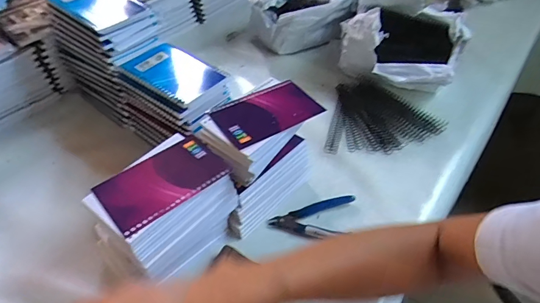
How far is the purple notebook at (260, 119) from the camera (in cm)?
47.7
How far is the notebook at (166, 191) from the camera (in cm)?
41.9
